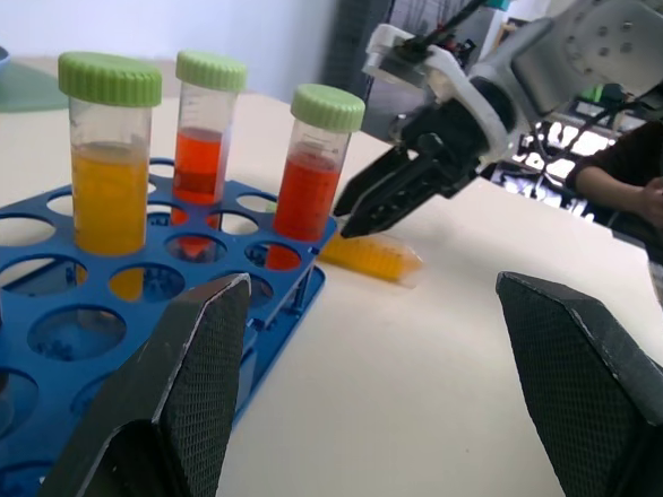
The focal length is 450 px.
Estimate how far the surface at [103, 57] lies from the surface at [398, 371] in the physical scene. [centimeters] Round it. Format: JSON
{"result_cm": 19}
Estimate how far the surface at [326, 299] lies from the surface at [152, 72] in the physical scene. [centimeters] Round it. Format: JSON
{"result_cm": 16}
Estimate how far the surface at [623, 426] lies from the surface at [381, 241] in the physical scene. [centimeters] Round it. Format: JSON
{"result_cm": 27}
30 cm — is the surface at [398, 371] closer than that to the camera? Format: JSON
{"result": true}
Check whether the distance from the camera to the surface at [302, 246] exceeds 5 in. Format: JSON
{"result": true}
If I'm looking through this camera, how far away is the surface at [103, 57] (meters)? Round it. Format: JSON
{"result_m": 0.16}
